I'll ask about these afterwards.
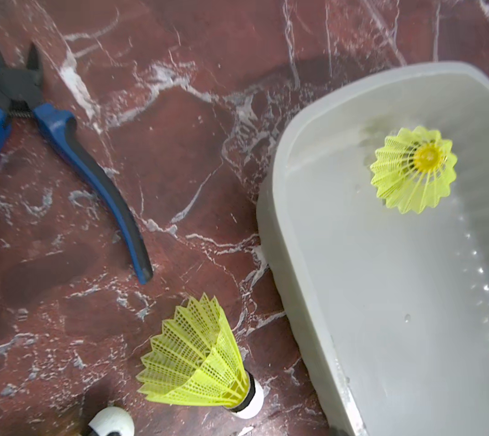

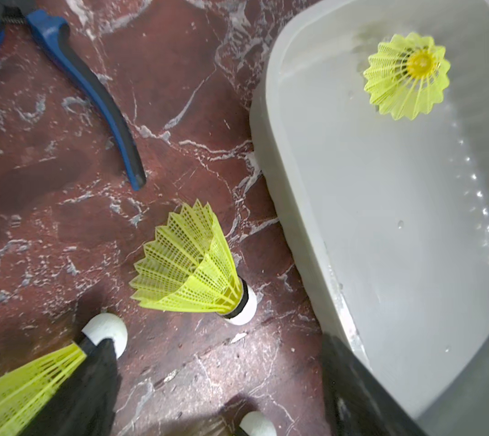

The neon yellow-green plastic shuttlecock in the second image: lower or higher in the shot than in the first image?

Higher.

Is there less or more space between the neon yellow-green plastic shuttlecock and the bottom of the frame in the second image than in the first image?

More.

